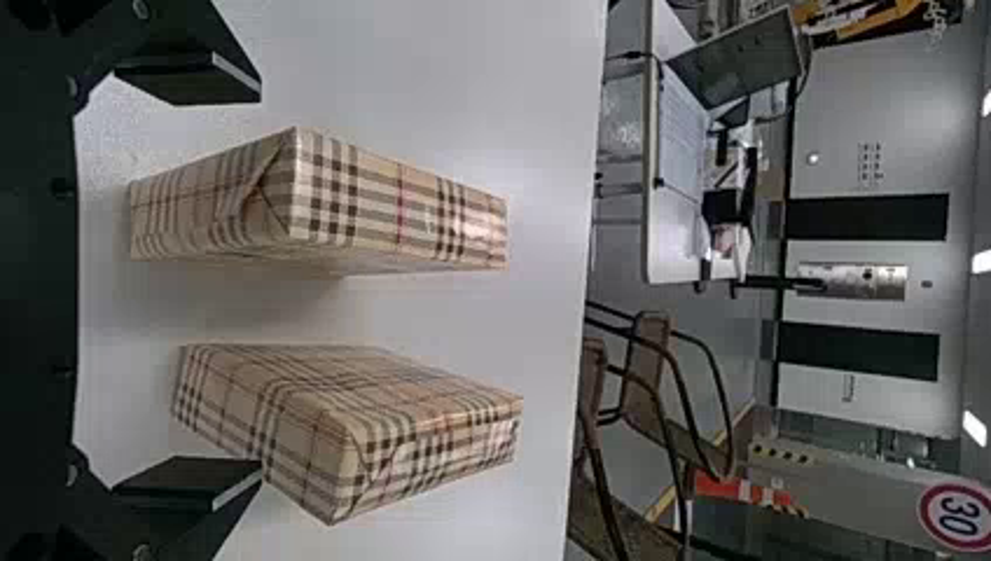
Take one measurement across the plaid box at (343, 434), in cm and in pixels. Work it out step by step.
Physical size ≈ 12.6 cm
Opposite edges: (194, 432), (514, 437)
Apparent size = √((514 − 194)² + (437 − 432)²) = 320 px
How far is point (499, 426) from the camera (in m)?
0.213
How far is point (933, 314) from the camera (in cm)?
771.5
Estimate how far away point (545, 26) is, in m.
0.443
